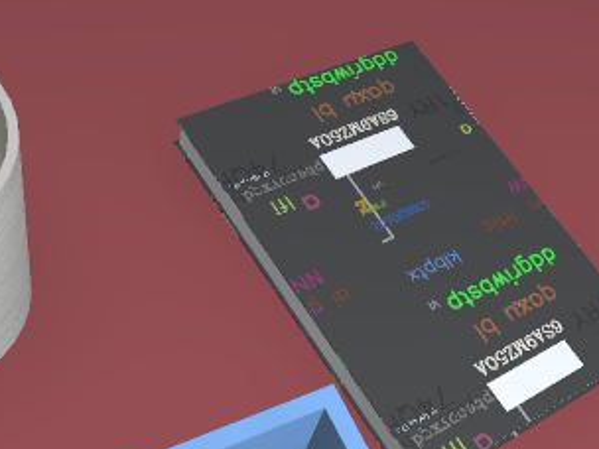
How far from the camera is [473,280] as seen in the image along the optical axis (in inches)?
16.35

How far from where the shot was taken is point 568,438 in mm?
399

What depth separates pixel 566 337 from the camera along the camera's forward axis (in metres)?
0.407

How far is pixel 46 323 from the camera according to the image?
39.0 centimetres

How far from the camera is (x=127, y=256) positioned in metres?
0.412

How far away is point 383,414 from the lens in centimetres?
37.4

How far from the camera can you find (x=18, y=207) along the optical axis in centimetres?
33.6

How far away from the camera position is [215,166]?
425 mm

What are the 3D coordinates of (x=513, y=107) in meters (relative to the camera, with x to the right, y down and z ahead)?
(0.104, -0.058, 0.497)

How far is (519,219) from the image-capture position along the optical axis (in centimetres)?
43.8
